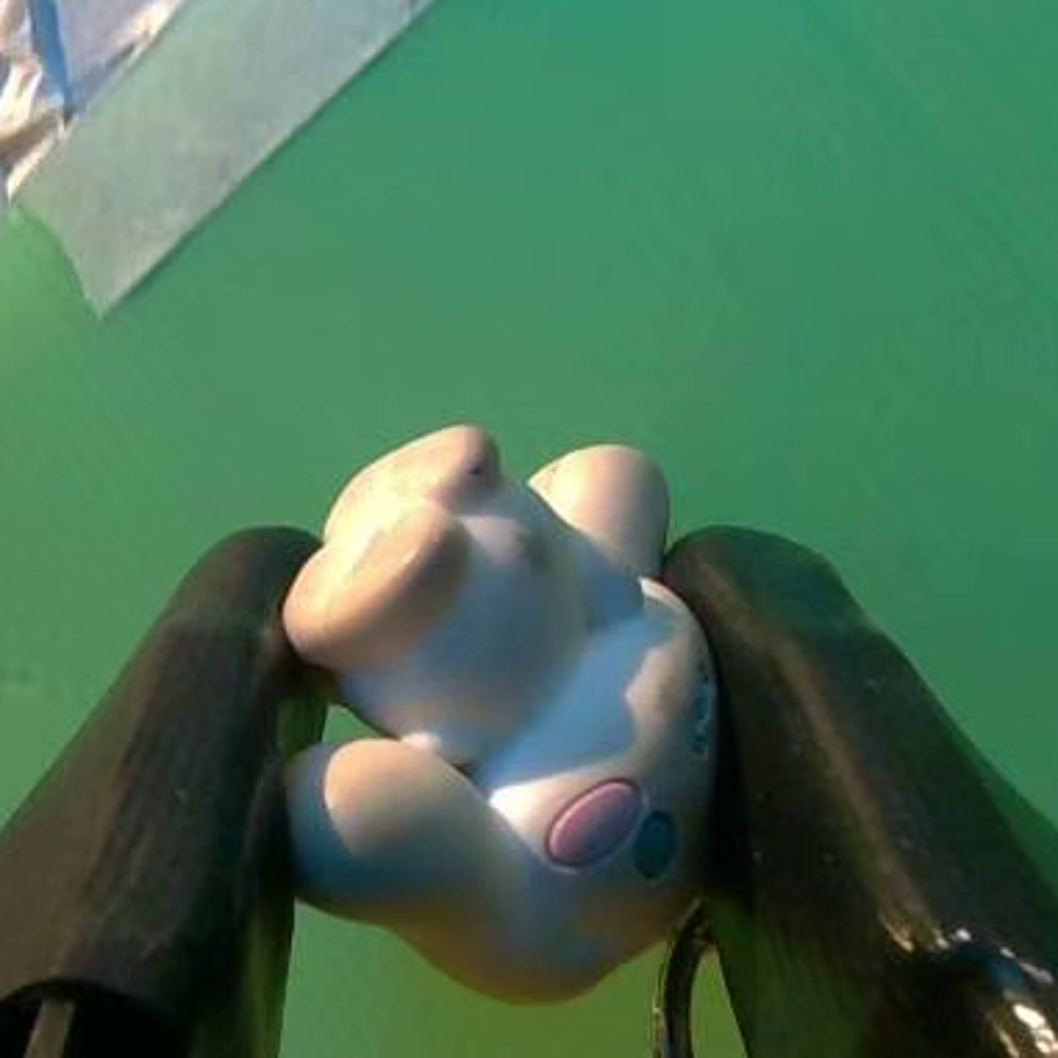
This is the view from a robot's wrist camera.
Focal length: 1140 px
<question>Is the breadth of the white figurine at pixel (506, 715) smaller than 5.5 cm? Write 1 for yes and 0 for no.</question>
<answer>1</answer>
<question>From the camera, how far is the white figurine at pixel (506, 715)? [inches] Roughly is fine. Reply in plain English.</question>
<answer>Along the camera's viewing axis, the white figurine at pixel (506, 715) is 3 in out.</answer>
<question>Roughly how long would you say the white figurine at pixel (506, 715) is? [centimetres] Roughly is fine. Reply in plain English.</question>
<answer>At its longest, the white figurine at pixel (506, 715) measures roughly 4 cm.</answer>
